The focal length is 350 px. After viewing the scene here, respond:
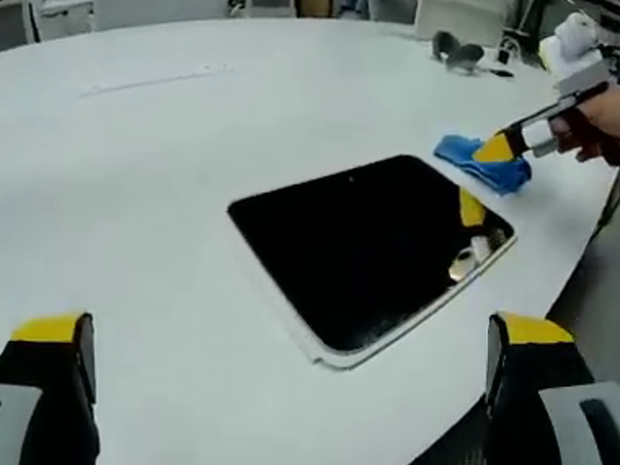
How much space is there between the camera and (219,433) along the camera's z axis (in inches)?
6.50

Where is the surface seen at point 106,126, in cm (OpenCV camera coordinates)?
(-27.6, -13.7, 39.5)

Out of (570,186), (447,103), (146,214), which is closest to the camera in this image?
(146,214)

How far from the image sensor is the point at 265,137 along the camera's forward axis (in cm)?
40.7

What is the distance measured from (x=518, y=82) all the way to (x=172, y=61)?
101.9 cm

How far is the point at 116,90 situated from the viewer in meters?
0.493

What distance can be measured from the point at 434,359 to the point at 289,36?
3.096 feet

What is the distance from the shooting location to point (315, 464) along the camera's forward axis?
0.159 m

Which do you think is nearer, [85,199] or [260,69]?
[85,199]

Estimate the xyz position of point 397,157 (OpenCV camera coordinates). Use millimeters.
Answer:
(104, -87, 394)

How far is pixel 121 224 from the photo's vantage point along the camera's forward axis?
0.885 feet

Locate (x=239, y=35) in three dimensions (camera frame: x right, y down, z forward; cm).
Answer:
(-19.7, -55.7, 85.1)

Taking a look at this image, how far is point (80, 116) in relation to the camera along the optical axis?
1.355ft

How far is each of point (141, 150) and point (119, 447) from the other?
31.8 centimetres

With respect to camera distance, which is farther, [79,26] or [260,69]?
[79,26]

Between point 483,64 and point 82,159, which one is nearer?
point 82,159

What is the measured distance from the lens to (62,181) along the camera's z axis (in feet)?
0.977

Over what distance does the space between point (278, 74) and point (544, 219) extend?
52.0 centimetres

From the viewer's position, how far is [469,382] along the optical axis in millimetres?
202

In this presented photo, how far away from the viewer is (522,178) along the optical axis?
0.370 metres

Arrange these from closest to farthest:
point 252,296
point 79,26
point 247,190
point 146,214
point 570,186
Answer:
1. point 252,296
2. point 146,214
3. point 247,190
4. point 570,186
5. point 79,26

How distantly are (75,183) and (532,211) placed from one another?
52.0cm

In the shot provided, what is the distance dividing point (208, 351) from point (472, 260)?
22.6cm
